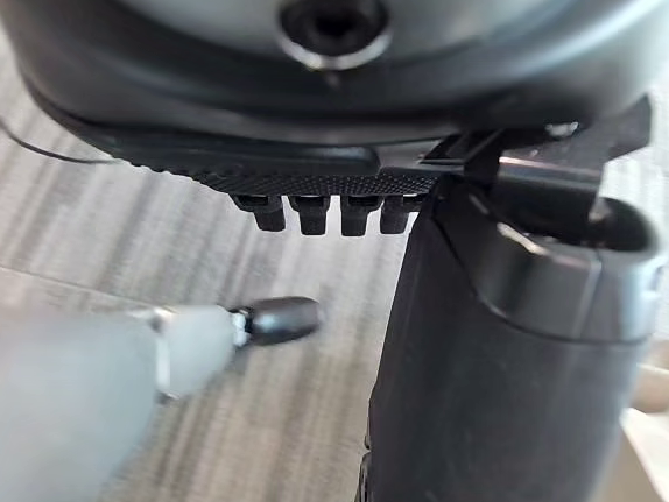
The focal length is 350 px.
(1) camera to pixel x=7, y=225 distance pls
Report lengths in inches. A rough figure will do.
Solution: 24
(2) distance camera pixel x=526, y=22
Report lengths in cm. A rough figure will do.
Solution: 4
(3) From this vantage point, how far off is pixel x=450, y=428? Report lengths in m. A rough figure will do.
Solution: 0.06
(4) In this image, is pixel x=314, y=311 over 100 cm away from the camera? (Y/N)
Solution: N
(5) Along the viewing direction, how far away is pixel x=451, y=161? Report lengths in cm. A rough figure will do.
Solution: 6
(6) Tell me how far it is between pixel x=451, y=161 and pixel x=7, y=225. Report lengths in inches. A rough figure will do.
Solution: 32
